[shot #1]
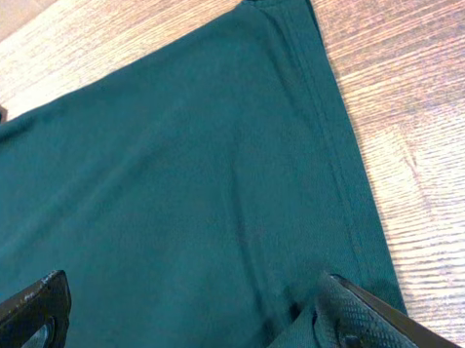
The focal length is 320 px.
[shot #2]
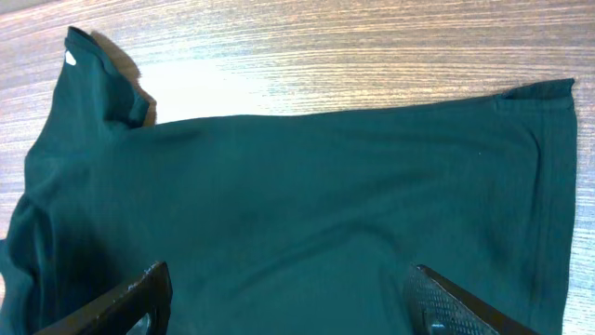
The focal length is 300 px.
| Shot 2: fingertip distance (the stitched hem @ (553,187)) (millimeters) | 211 |
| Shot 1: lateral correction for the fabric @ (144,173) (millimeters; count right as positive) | -49 |
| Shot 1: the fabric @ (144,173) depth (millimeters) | 274 |
